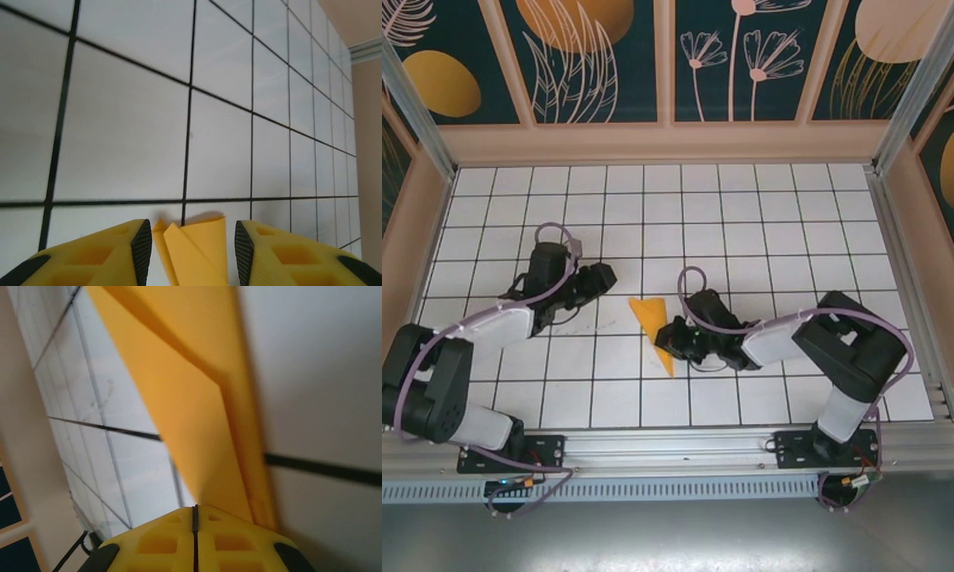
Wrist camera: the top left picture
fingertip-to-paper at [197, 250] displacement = Right by 0.4 cm / down by 9.8 cm / forward by 7.0 cm.
